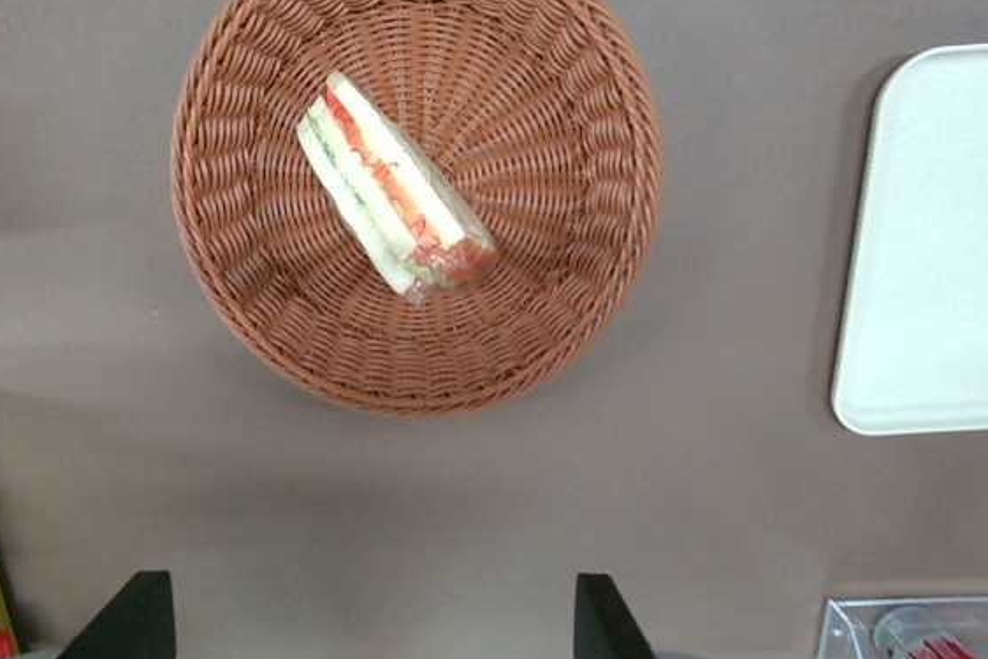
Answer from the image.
Estimate the distance from the fingertips to the basket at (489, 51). A rough figure will do. Tell me briefly.
=> My estimate: 14 inches.
